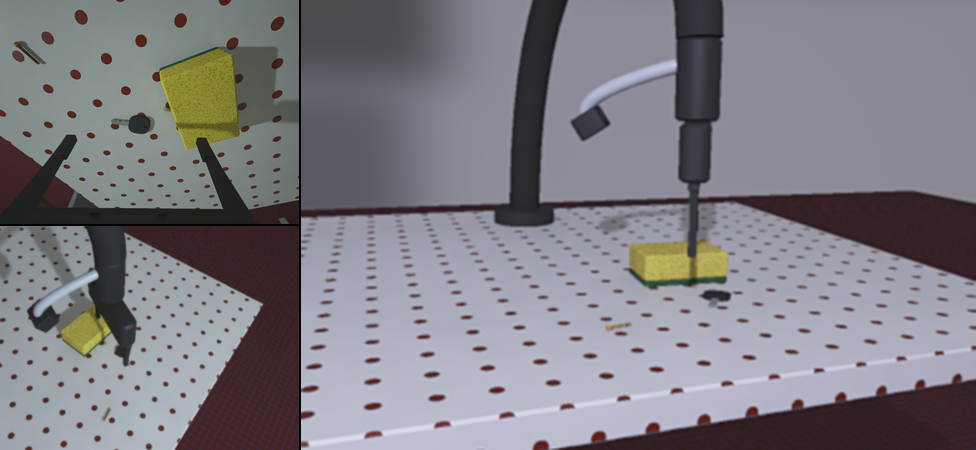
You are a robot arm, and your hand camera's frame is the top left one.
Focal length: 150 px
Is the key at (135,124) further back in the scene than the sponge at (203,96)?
yep
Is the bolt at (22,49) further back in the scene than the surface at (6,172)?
nope
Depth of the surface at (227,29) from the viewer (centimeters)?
roughly 13.7 cm
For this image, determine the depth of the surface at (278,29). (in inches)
roughly 5.4 in
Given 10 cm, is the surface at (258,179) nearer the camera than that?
nope
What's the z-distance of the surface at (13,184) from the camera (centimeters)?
roughly 144.5 cm
